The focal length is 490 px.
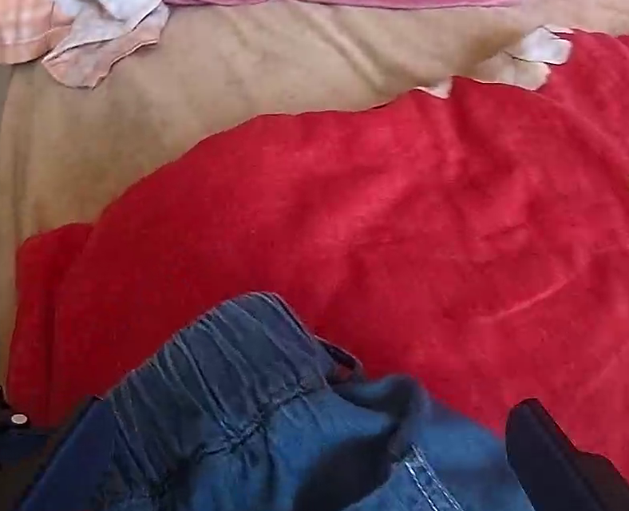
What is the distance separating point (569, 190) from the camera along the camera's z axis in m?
0.214

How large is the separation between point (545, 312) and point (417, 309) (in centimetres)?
5.5

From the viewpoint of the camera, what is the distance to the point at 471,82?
10.25 inches

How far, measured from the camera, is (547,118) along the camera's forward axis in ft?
0.764

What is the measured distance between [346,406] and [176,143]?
0.209m

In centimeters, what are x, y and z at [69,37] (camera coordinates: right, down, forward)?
(-22.3, -20.2, 37.6)

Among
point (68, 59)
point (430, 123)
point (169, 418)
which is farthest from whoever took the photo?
point (68, 59)

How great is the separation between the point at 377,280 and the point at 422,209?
0.045 metres

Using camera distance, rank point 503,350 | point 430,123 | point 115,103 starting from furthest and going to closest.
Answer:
point 115,103 > point 430,123 > point 503,350

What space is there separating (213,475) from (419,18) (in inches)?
13.74

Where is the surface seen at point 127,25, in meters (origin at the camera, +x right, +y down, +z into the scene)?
(-0.165, -0.204, 0.376)

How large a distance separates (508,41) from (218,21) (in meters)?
0.239

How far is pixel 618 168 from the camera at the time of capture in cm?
20.9

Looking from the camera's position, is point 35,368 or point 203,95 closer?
point 35,368

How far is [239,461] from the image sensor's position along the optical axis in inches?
4.63

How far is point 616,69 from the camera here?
233 millimetres

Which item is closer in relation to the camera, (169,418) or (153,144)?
(169,418)

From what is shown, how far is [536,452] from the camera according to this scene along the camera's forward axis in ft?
0.289

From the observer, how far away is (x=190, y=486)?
11.4 centimetres

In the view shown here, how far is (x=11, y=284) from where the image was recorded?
0.810 ft

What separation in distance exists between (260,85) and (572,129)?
0.197 metres

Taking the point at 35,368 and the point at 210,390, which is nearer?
the point at 210,390

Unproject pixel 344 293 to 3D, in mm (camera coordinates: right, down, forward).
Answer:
(12, 15, 198)
